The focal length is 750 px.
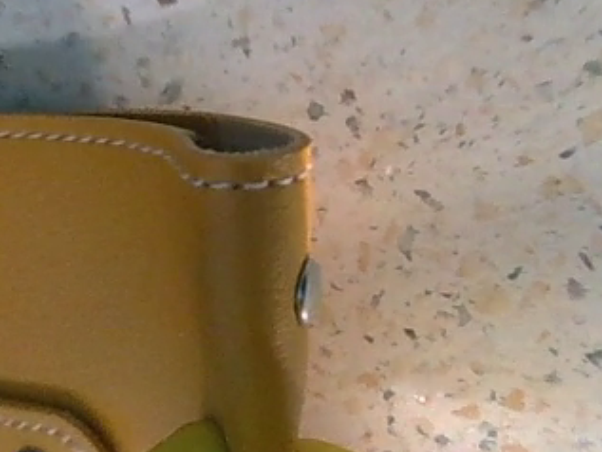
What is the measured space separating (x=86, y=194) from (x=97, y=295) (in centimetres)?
1.4

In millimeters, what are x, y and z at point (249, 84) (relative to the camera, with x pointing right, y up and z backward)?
(-7, 19, -98)

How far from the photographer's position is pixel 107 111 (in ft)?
0.345

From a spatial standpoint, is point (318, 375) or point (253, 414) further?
point (318, 375)

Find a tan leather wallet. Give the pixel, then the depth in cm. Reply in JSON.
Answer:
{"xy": [94, 287], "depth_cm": 9.8}

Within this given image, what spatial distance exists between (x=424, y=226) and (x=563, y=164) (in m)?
0.019

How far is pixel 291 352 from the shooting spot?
7.9 cm

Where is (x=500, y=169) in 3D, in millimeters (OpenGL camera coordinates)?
(24, 7, -93)

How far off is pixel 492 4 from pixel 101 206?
53mm

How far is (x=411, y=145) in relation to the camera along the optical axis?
0.095 m

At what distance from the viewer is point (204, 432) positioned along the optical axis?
3.47 inches

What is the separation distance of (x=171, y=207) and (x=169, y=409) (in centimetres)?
2.8

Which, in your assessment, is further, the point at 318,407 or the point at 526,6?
the point at 318,407

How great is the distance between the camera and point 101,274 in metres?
0.096

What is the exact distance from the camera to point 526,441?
0.104 metres

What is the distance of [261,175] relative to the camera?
0.070 m

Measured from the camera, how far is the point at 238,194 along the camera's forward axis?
0.071 meters

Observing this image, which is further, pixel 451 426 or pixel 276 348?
pixel 451 426
